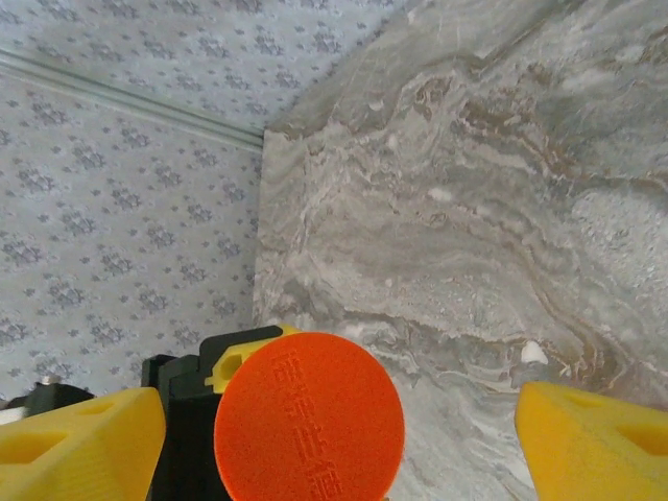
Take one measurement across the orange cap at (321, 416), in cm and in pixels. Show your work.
Physical size ≈ 4.9 cm
Opposite edges: (216, 416), (402, 416)
Size in pixels = 402 − 216 = 186 px
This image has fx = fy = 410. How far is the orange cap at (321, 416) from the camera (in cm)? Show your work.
Depth = focal length × physical size / size in pixels = 410 × 4.9 / 186 = 10.8 cm
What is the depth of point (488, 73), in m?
0.395
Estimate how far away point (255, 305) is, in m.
0.740
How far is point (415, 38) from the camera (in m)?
0.489
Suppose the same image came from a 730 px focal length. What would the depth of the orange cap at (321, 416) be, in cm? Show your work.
Depth = focal length × physical size / size in pixels = 730 × 4.9 / 186 = 19.2 cm
